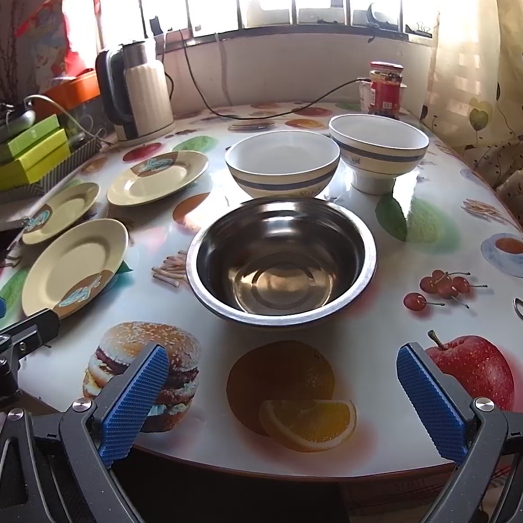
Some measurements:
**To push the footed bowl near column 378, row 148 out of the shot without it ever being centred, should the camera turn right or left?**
Left.

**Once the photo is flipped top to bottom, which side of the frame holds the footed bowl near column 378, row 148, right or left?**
Right.

